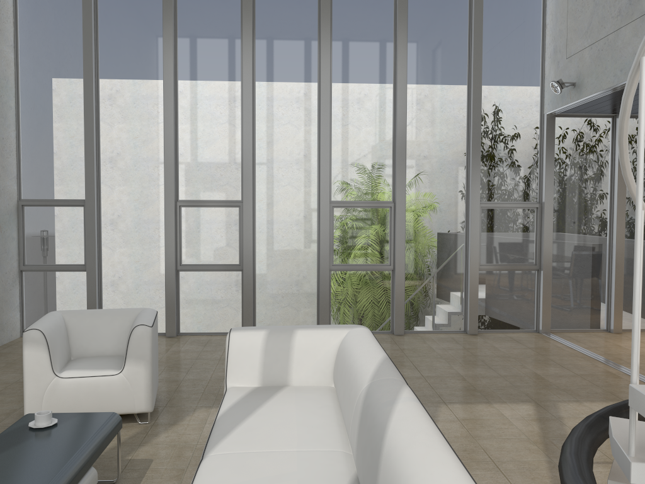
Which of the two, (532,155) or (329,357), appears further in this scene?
(532,155)

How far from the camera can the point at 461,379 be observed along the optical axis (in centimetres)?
497

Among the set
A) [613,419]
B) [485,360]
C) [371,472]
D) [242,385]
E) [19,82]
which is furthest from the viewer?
[19,82]

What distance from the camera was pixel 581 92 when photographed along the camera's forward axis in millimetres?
5944

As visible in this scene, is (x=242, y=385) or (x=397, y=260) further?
(x=397, y=260)

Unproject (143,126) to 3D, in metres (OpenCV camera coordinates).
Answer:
(-2.11, -1.37, 6.61)

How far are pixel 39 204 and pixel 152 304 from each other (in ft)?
5.75

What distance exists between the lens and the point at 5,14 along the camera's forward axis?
6.27 metres

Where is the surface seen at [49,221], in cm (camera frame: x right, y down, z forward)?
(-323, -24, 660)

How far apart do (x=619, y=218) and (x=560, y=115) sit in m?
1.47

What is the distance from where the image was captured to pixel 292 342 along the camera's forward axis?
3583mm

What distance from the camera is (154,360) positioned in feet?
13.1

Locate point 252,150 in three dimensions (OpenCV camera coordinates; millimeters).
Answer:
(-828, -1073, 6585)

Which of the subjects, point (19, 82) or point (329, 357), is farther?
point (19, 82)

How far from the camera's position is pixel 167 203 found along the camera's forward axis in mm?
6561

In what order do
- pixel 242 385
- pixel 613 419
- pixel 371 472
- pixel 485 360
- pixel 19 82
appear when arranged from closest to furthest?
1. pixel 613 419
2. pixel 371 472
3. pixel 242 385
4. pixel 485 360
5. pixel 19 82

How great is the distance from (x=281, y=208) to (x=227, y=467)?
4.60 metres

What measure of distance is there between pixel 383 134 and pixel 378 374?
462 centimetres

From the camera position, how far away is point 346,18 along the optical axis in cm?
669

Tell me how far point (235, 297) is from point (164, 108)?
7.82ft

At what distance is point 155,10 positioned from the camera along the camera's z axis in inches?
258

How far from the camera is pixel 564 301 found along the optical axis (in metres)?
7.00

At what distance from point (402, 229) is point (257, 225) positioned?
5.74 ft
